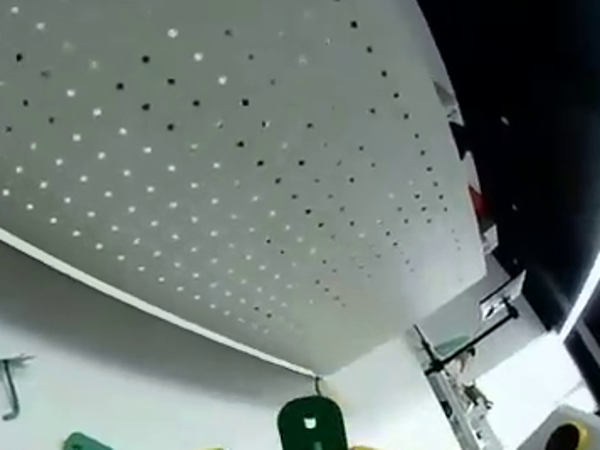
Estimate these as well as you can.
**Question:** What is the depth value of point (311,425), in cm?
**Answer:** Roughly 11 cm.

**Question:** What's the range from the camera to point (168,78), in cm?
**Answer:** Roughly 22 cm.

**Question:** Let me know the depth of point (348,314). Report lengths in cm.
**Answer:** Roughly 50 cm.

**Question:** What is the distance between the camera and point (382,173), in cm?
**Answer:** Roughly 35 cm.

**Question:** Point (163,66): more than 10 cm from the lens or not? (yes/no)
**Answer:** Yes.

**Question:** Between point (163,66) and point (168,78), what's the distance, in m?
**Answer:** Roughly 0.01 m.

